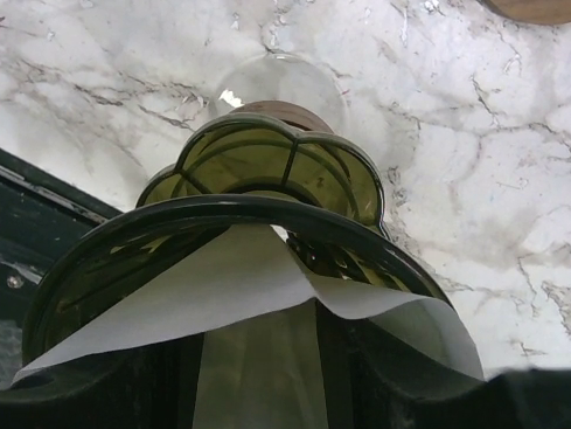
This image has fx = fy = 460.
What depth does the camera see the spot at x=211, y=316 at?
9.0 centimetres
What depth does the camera see the spot at x=162, y=85 at?
28.3 centimetres
What depth does the camera see the spot at x=473, y=9 at?
26.0 centimetres
